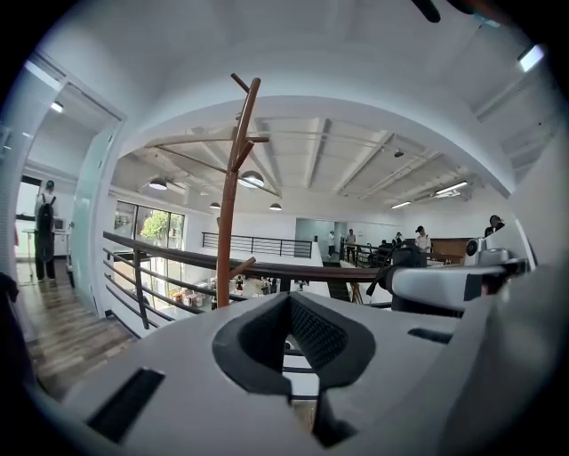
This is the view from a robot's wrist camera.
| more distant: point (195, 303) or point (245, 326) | point (195, 303) |
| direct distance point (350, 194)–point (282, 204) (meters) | 3.15 |
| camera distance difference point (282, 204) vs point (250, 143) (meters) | 5.74 |
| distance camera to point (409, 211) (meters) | 4.82 |
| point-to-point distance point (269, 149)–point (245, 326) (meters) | 4.14 |
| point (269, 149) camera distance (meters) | 3.50 |
